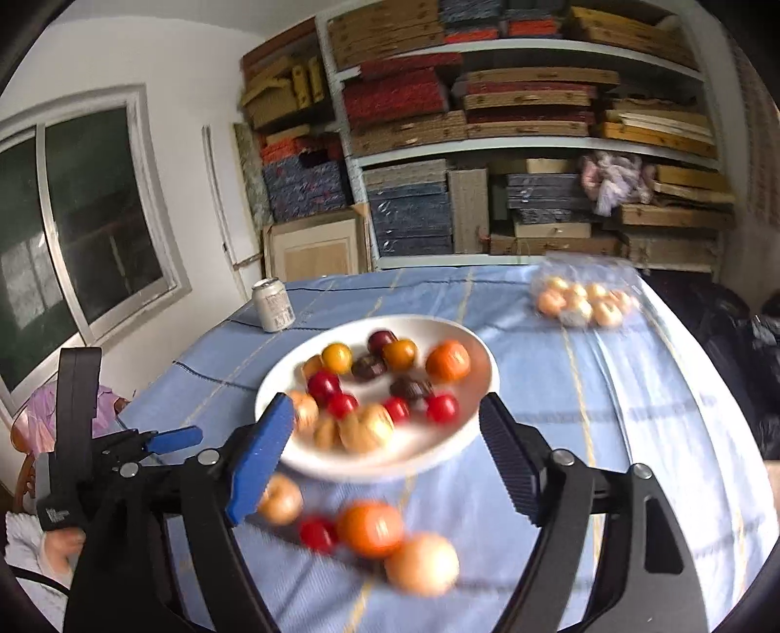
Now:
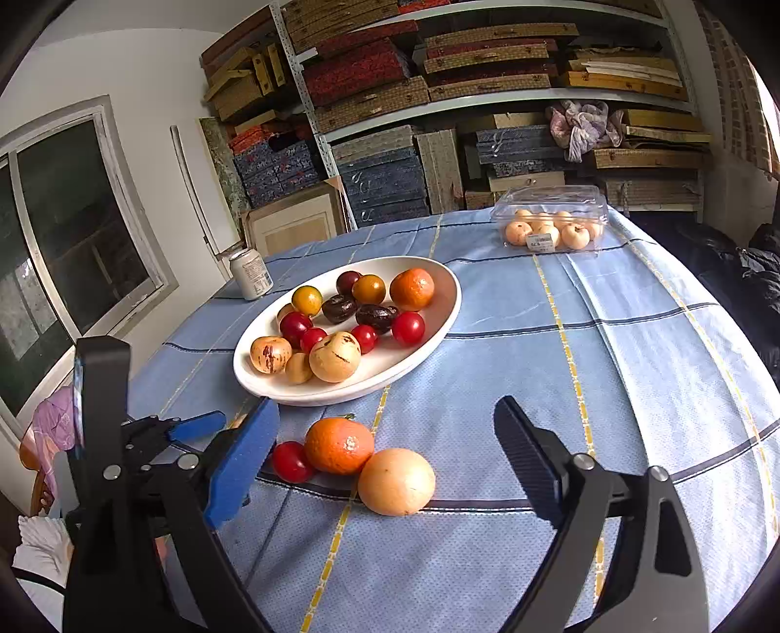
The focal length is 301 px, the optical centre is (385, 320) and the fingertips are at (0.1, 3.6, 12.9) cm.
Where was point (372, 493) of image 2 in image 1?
[396, 571]
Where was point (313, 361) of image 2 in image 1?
[344, 433]
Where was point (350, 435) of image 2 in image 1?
[381, 520]
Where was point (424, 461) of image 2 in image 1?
[448, 544]
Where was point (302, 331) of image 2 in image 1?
[331, 393]
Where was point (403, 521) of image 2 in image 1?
[423, 596]
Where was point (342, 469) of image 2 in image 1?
[372, 549]
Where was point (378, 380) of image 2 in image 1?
[409, 462]
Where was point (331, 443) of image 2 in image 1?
[365, 528]
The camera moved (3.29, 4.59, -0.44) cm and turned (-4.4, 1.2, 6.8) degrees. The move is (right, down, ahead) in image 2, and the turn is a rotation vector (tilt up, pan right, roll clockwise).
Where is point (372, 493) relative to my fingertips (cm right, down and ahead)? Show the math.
In image 1: (396, 571)
Lens distortion: too large to triangulate
Estimated depth: about 15.4 cm
Right of the camera: about -0.8 cm
Down from the camera: about 10.1 cm
From the fingertips = (right, down, depth) - fingertips = (-0.8, 10.1, 15.4) - (0.1, 3.6, 12.9) = (-0.9, 6.5, 2.5) cm
If I closed now, would that point be between the fingertips? no
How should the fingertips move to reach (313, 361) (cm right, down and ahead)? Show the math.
In image 1: (344, 433)
Lens distortion: too large to triangulate
Estimated depth: about 25.0 cm
Right of the camera: about -6.2 cm
Down from the camera: about 3.5 cm
From the fingertips = (right, down, depth) - fingertips = (-6.2, 3.5, 25.0) - (0.1, 3.6, 12.9) = (-6.3, -0.1, 12.1) cm
If I closed now, would that point be between the fingertips? no
